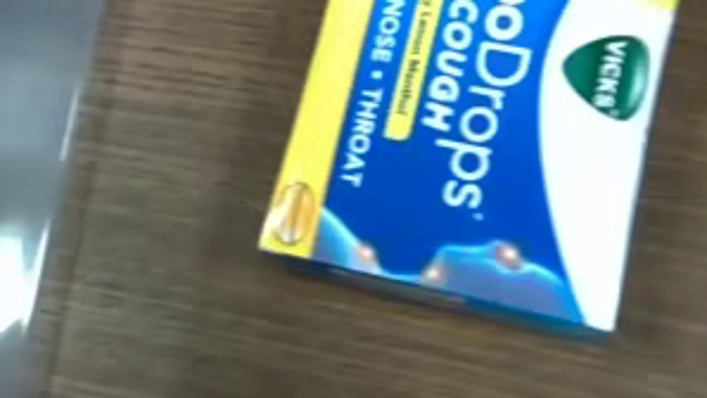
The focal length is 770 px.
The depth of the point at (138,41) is 22.3 cm.
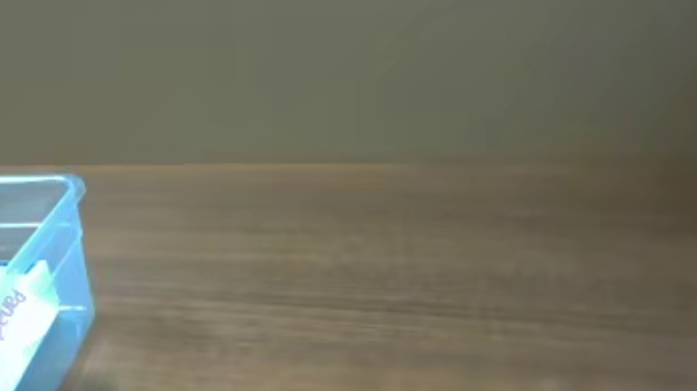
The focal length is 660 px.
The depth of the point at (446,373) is 37.8 cm.
